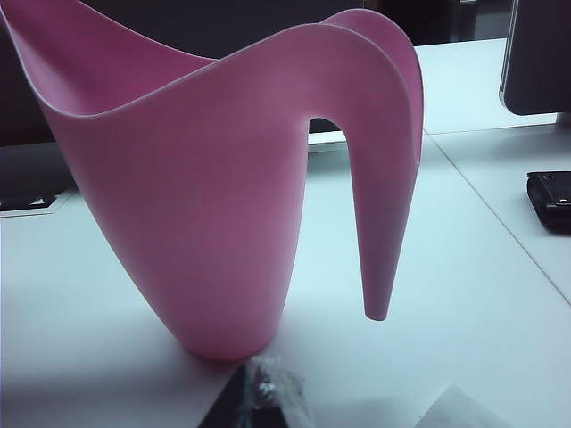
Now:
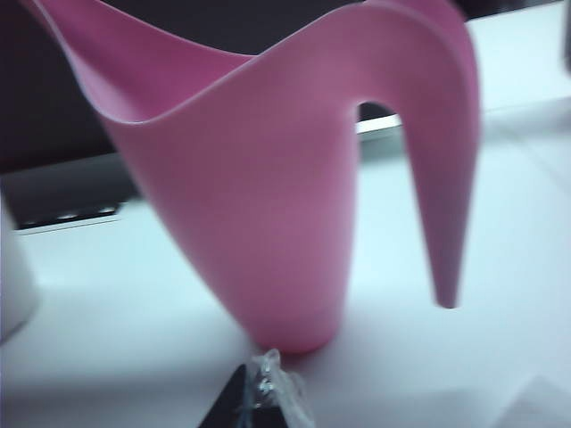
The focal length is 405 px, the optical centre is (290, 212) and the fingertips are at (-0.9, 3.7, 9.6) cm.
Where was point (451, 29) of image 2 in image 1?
[400, 59]
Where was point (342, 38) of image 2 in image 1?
[296, 56]
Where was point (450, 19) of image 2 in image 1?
[399, 49]
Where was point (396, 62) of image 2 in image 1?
[346, 85]
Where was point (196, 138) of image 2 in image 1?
[146, 138]
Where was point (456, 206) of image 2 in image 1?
[391, 224]
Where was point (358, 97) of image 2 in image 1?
[309, 113]
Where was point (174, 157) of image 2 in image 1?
[121, 155]
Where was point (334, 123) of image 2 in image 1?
[282, 135]
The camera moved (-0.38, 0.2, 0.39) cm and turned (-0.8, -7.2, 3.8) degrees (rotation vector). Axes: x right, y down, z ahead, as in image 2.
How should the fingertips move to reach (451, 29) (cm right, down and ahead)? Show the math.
Match in image 1: (400, 59)
Lens distortion: small
Without the rotation = (400, 59) rotated by (0.8, 7.2, -3.8) degrees = (446, 37)
Shift in y = 37 − 29 = 8 px, too small to triangulate
Depth by eye ≈ 15.6 cm
Right of the camera = (x − centre x) × depth ÷ focal length = (451 − 290) × 15.6 ÷ 405 = 6.2 cm
Down from the camera = (y − centre y) × depth ÷ focal length = (29 − 212) × 15.6 ÷ 405 = -7.0 cm
From the fingertips = (right, down, depth) − fingertips = (6.2, -7.0, 15.6) − (-0.9, 3.7, 9.6) = (7.1, -10.7, 6.0) cm
Between the fingers? no
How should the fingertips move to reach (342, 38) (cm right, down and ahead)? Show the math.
Match in image 1: (296, 56)
Lens distortion: small
Without the rotation = (296, 56) rotated by (0.8, 7.2, -3.8) degrees = (337, 46)
Shift in y = 46 − 38 = 8 px, too small to triangulate
Depth by eye ≈ 15.2 cm
Right of the camera = (x − centre x) × depth ÷ focal length = (342 − 290) × 15.2 ÷ 405 = 2.0 cm
Down from the camera = (y − centre y) × depth ÷ focal length = (38 − 212) × 15.2 ÷ 405 = -6.5 cm
From the fingertips = (right, down, depth) − fingertips = (2.0, -6.5, 15.2) − (-0.9, 3.7, 9.6) = (2.9, -10.2, 5.6) cm
Between the fingers? no
